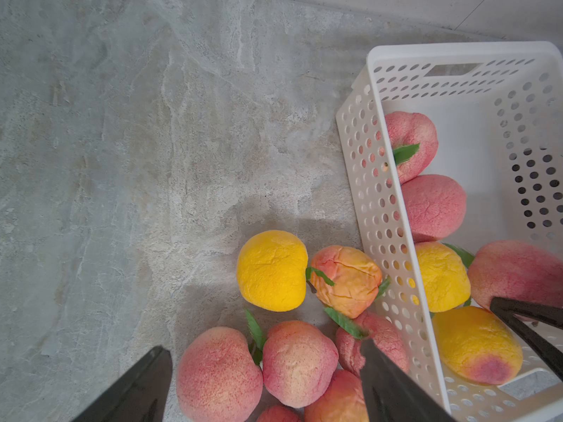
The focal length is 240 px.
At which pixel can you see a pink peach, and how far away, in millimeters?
(516,273), 240 millimeters

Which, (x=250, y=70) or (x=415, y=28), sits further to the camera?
(x=415, y=28)

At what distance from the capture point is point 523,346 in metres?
0.288

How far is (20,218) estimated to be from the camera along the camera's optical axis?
8.02 inches

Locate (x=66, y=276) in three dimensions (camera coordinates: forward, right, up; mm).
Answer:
(206, -200, -57)

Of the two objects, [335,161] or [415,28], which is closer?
[335,161]

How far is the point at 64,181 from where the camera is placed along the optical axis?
0.714 ft

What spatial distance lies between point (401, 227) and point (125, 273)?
0.260 m

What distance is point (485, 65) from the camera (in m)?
0.272

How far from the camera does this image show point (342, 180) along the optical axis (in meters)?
0.293

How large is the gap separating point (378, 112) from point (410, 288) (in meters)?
0.151

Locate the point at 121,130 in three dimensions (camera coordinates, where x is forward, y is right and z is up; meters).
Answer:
(0.238, -0.166, 0.078)

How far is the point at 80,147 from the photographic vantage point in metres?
0.226

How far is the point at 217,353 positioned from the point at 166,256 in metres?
0.103

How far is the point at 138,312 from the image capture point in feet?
0.712

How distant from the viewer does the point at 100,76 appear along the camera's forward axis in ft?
0.789

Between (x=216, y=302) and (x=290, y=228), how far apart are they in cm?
10.8

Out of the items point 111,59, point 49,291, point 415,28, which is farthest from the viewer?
point 415,28

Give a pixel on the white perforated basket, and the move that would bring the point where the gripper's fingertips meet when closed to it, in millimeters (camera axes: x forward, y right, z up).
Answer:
[451,49], offset (150, 169, 200)
